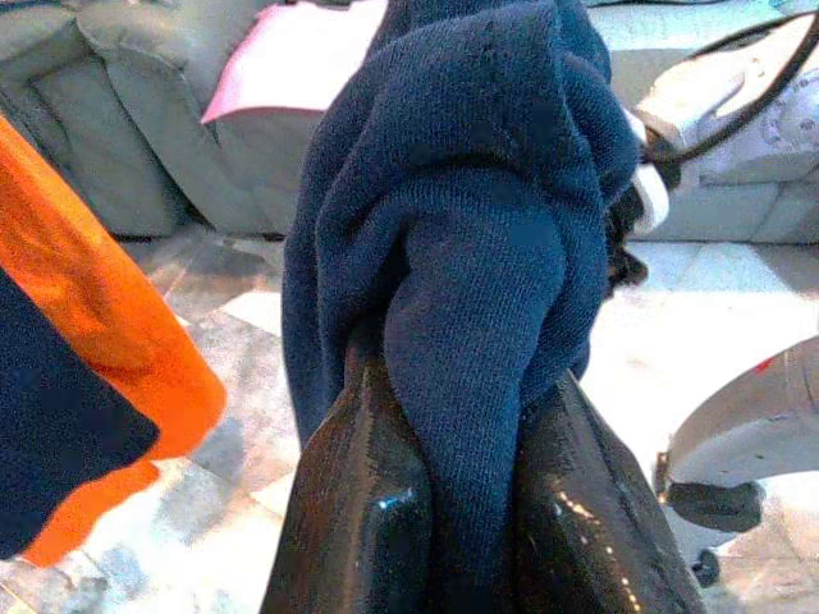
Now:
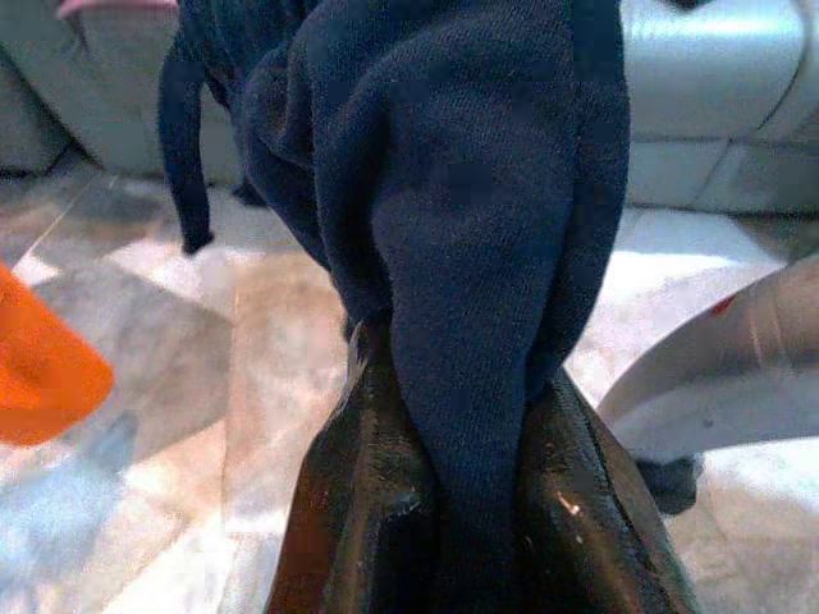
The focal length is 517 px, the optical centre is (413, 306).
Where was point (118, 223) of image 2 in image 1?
[230, 277]
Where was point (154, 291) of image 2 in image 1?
[265, 336]
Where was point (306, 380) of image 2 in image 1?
hidden
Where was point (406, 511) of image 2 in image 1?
on the gripper
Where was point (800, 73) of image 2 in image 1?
out of view
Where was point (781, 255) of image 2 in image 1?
out of view
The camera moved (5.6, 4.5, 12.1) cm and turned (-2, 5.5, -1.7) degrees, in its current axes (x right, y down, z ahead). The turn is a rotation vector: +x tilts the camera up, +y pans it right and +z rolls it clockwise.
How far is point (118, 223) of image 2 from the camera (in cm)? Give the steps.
In image 1: (230, 277)
Lens distortion: small
Without the rotation = (230, 277) rotated by (2, -5.5, 1.7) degrees = (173, 251)
Shift in x = 173 - 118 = 55 px
Pixels from centre = 173 - 413 = -240 px
Depth = (focal length * move right - pixels from centre * move ahead) / shift = (517 * 5.6 - (-240) * 12.1) / 55 = (2895.2 - (-2904)) / 55 = 5799.2 / 55 = 105.4 cm
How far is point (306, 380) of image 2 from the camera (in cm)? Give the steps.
In image 1: hidden, so can't triangulate
Depth by eye ≈ 85.7 cm
